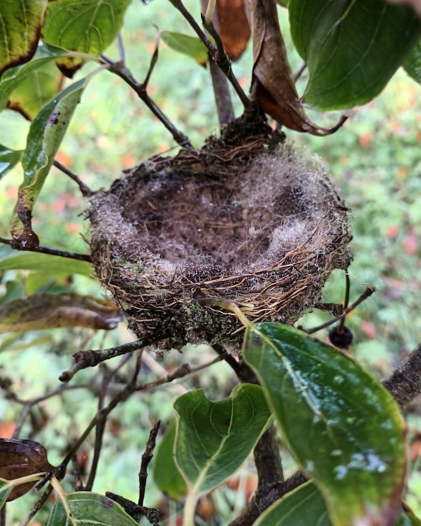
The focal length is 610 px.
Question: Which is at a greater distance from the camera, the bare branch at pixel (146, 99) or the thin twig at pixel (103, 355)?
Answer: the bare branch

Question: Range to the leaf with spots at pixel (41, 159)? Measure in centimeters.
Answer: Looks like 15.4 cm.

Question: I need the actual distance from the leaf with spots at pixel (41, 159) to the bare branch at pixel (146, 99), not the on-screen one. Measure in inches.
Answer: Around 1.7 in.

